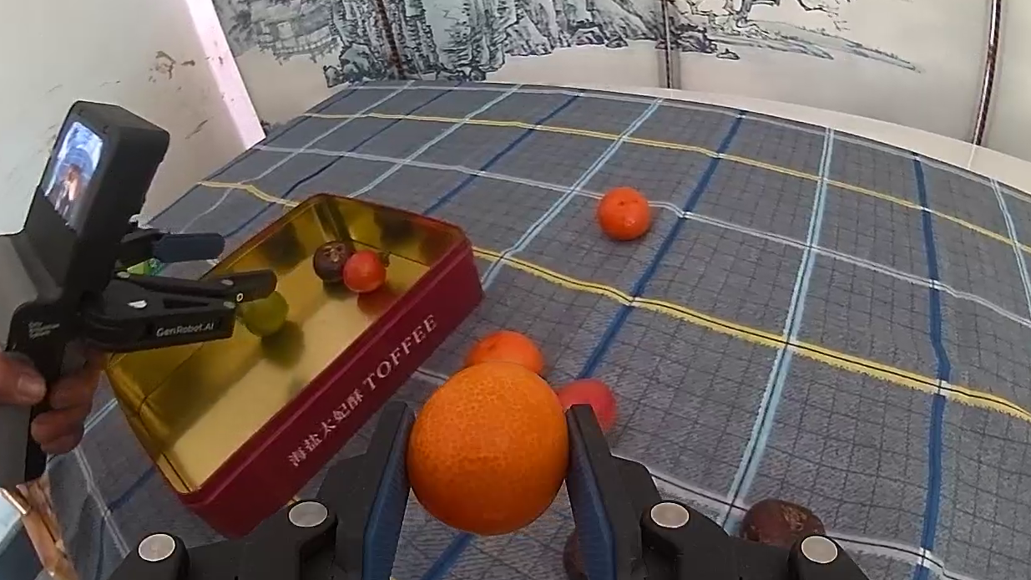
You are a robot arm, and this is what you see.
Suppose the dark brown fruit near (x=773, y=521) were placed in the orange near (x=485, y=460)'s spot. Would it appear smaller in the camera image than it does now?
no
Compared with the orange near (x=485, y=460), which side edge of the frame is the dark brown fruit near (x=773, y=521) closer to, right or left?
right
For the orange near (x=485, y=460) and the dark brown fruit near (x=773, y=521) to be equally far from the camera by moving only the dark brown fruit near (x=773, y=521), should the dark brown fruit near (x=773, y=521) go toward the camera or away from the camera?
toward the camera
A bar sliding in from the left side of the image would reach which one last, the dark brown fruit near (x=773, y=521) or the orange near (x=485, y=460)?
the dark brown fruit
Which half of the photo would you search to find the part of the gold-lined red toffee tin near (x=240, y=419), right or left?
left
